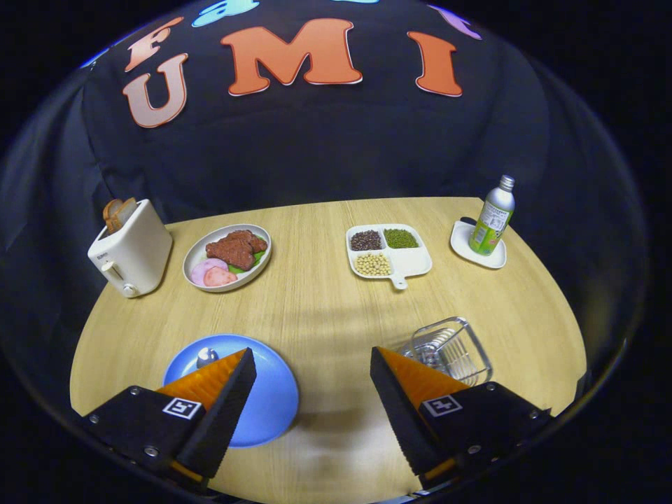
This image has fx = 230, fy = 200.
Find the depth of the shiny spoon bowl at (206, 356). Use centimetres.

26.6 cm

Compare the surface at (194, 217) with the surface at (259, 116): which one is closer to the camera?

the surface at (259, 116)

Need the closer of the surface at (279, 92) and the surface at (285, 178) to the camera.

the surface at (279, 92)

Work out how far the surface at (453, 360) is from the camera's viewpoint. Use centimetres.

26.0 cm

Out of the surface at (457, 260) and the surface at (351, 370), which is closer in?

the surface at (351, 370)

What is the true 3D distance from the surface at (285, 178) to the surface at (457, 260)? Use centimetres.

53.9 cm

